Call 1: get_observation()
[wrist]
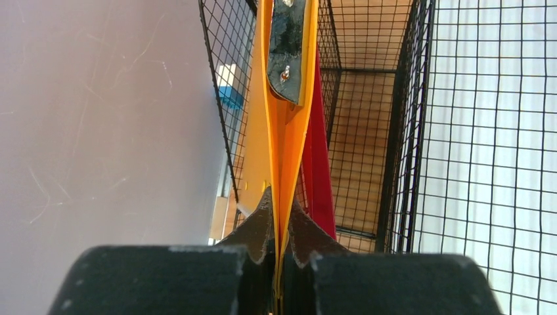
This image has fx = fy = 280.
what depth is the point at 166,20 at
The point at 166,20 lies at roughly 14.1 inches from the camera.
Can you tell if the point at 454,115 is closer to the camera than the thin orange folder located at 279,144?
No.
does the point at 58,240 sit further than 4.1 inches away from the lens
Yes.
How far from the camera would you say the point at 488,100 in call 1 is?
The point at 488,100 in call 1 appears at a camera distance of 9.7 inches.
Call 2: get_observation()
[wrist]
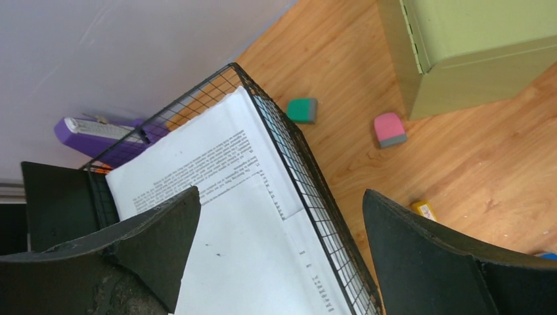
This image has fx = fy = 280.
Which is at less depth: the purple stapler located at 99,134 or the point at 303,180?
Between the purple stapler located at 99,134 and the point at 303,180, the lens is nearest to the point at 303,180.
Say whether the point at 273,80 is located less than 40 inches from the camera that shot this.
Yes.
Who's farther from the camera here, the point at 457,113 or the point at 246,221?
Comparing the point at 246,221 and the point at 457,113, the more distant object is the point at 457,113.
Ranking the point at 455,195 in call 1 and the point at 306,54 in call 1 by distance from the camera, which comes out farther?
Measured from the camera, the farther of the point at 455,195 in call 1 and the point at 306,54 in call 1 is the point at 455,195 in call 1.
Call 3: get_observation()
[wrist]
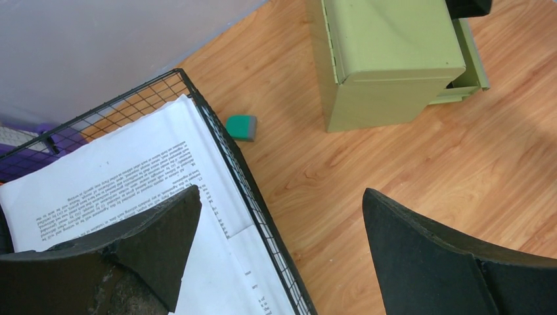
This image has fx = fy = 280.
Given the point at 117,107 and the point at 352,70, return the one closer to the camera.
Looking at the point at 117,107 and the point at 352,70, the camera sits closer to the point at 352,70.
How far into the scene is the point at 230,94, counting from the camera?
The z-distance from the camera to the point at 230,94 is 21.1 inches.
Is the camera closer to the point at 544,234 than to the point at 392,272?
No.
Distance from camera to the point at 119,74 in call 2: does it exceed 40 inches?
No.
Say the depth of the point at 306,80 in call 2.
The depth at the point at 306,80 in call 2 is 21.0 inches.
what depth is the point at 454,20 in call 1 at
The estimated depth of the point at 454,20 in call 1 from the camera is 10.6 inches.
